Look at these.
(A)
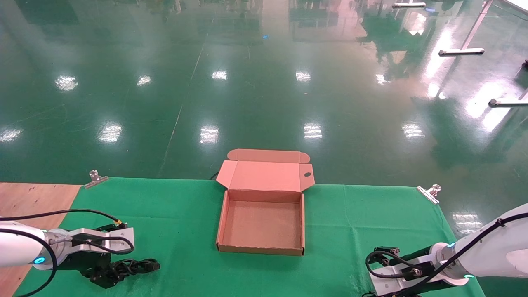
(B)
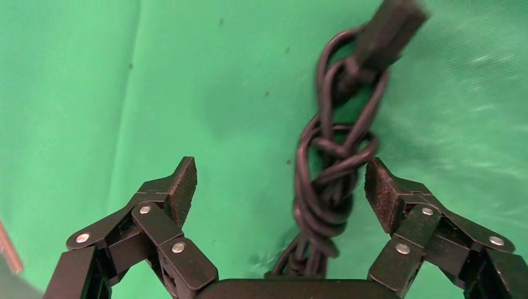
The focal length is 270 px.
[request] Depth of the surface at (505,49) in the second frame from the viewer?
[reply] 146 mm
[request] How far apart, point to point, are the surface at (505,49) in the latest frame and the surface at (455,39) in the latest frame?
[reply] 25 mm
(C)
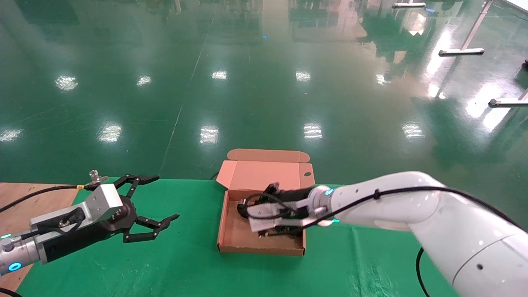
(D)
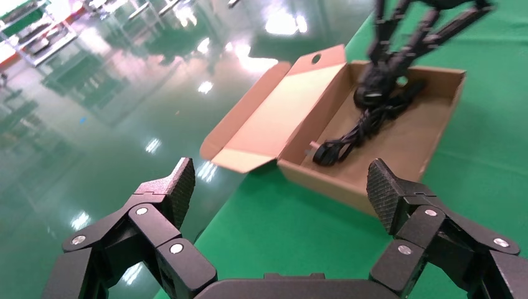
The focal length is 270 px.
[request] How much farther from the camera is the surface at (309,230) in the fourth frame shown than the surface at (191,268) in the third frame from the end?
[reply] 288 mm
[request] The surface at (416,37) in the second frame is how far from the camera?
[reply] 155 mm
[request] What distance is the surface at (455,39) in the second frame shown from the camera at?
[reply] 150 mm
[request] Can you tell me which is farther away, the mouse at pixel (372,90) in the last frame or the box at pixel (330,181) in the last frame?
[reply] the mouse
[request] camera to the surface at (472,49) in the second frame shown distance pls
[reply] 149 mm
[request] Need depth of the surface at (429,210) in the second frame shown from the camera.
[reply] 107 mm
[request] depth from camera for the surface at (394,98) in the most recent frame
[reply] 415 mm
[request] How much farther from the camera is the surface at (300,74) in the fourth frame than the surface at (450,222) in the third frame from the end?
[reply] 477 mm
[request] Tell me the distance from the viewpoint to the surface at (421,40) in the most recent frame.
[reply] 327 mm
